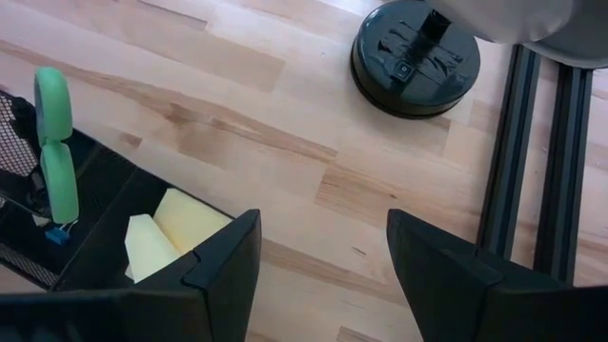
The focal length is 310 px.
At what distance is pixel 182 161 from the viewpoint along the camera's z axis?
0.945 ft

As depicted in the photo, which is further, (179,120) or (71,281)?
(179,120)

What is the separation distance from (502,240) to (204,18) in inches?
14.42

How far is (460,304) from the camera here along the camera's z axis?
0.07 metres

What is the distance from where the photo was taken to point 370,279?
0.27 metres

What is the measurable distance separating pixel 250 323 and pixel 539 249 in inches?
10.43

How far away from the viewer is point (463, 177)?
0.990ft

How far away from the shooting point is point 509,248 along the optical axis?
0.869ft

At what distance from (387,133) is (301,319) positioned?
18.8 cm

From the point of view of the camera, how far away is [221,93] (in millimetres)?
311

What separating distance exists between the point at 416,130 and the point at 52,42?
1.257ft

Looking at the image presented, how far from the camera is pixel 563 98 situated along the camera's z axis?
1.050 feet

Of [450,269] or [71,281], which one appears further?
[71,281]

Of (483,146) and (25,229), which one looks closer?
(25,229)

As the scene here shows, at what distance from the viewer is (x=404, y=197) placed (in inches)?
11.51

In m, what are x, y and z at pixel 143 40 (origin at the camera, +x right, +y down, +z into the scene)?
(-0.169, -0.137, 0.322)

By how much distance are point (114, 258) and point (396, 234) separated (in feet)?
0.77

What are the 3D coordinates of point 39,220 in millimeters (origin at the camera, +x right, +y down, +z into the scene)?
(-224, 42, 259)

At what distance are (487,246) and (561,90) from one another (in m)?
0.20

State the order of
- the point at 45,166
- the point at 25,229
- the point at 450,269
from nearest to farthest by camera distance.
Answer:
the point at 450,269
the point at 45,166
the point at 25,229

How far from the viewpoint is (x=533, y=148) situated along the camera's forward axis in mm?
314

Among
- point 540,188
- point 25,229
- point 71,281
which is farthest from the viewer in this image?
point 540,188

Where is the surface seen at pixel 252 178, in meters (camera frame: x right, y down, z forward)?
(-0.048, 0.007, 0.288)
